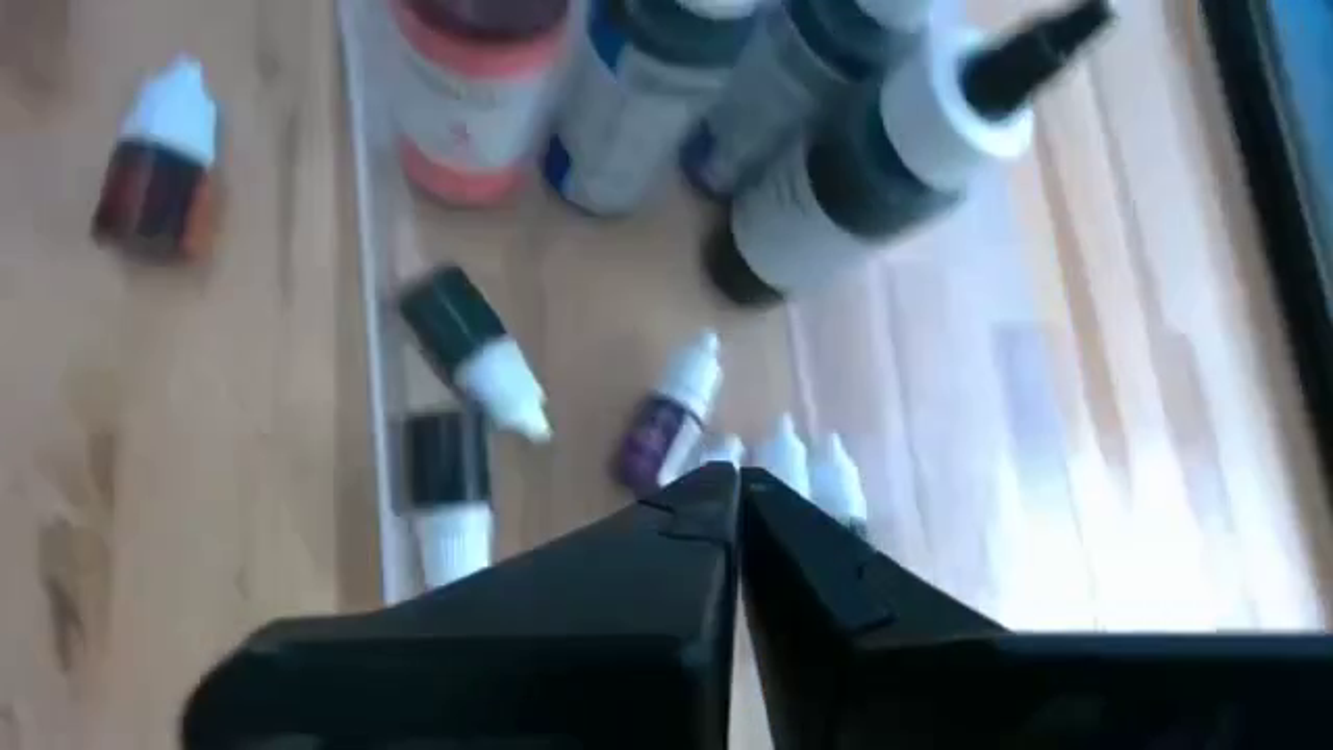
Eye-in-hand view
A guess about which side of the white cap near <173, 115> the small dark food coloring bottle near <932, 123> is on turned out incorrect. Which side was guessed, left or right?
left

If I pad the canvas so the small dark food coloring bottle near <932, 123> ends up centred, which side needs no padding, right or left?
left

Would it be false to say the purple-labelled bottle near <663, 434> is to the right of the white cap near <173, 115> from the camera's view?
no

